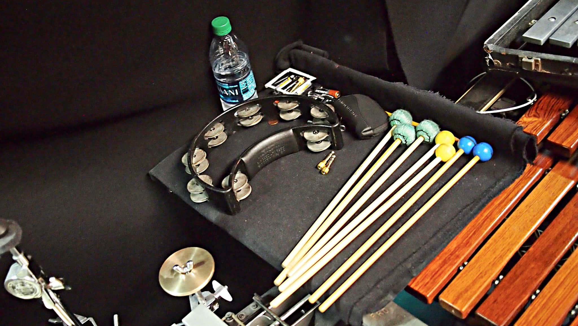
Prompt: I'd like to know the width of the water bottle at x=231, y=66. (in feet) Tell me briefly.
Response: Looks like 0.2 feet.

Prompt: The length of the tambourine at x=263, y=152 is what, in feet? Tell me briefly.
Response: 0.9 feet, roughly.

Prompt: Say the depth of the tambourine at x=263, y=152. (in feet) Answer in a sentence.
Response: That's 4.4 feet.

